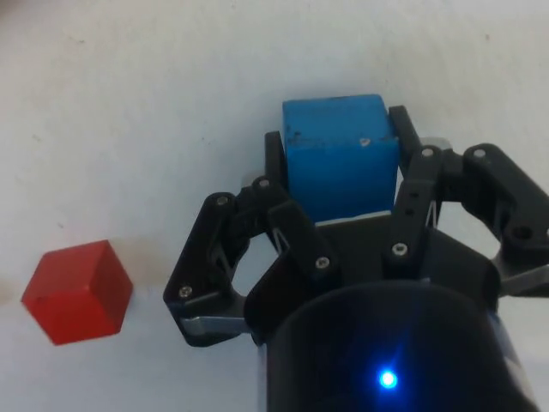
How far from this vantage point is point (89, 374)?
18.63 inches

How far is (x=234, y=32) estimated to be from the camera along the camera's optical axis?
29.1cm

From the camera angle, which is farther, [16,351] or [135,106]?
[16,351]

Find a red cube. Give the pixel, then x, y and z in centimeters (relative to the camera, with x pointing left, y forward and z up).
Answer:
(79,291), at (12.8, 34.2, -5.0)

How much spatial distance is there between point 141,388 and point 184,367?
0.05 meters

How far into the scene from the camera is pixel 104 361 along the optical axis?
463 mm

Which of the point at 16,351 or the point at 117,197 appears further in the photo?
the point at 16,351

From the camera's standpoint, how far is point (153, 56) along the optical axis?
298 millimetres

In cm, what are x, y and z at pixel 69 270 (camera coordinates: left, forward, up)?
(14.2, 36.0, -3.8)

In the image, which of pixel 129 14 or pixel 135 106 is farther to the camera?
pixel 135 106

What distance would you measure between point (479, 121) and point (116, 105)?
8.81 inches

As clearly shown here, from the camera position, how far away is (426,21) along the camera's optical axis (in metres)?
0.29

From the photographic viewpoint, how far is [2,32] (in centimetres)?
28.9

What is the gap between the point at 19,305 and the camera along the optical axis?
1.374 feet

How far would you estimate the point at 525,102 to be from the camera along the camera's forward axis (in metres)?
0.32

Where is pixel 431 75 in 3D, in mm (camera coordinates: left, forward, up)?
(-91, 309, 82)

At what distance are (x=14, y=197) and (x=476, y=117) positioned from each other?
30.7 cm

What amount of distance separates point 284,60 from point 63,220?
0.627 feet

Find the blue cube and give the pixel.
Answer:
(340, 155)
